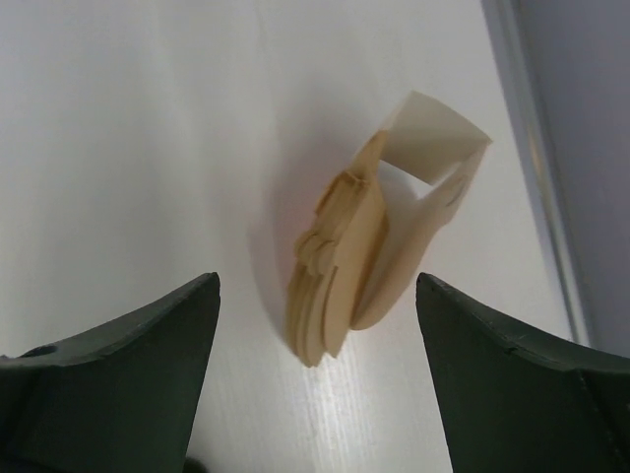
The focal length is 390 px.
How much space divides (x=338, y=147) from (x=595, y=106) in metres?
0.261

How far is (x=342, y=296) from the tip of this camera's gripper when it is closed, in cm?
11.0

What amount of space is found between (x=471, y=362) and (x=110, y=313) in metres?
0.262

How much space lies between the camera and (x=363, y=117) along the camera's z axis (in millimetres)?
330

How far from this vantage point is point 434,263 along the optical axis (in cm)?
33.3

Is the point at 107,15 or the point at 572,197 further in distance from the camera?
the point at 572,197

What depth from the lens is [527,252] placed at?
354 mm

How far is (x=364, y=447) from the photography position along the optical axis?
0.306m

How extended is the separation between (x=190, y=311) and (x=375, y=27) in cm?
32.1

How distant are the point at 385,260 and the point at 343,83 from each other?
0.155m

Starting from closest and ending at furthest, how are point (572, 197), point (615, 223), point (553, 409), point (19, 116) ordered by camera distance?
point (553, 409) → point (19, 116) → point (615, 223) → point (572, 197)

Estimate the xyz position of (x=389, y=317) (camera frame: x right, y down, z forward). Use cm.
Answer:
(5.8, 6.6, 32.0)

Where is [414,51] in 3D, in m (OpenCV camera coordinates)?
(0.087, -0.170, 0.347)

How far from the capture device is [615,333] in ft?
1.272

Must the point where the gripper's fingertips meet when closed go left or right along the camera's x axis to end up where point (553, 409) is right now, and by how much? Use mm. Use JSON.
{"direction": "right", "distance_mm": 39}

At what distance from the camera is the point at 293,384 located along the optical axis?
0.299 meters

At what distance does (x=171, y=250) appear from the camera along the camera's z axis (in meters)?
0.288

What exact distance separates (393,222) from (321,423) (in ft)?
0.561

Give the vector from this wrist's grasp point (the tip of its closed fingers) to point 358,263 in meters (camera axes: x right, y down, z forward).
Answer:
(0.028, 0.000, 0.111)

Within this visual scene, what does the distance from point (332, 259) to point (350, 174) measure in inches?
1.91

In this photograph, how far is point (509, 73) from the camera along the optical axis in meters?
0.376

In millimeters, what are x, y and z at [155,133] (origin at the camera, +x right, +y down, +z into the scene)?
(-126, -81, 293)

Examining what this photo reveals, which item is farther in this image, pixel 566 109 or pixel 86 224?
pixel 566 109

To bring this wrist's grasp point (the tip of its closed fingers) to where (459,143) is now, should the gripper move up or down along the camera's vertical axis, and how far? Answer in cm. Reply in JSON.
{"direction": "up", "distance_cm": 7.7}

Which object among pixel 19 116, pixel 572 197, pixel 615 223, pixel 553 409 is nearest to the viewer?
pixel 553 409

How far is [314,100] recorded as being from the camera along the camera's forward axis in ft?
1.058

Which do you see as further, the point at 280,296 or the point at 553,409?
the point at 280,296
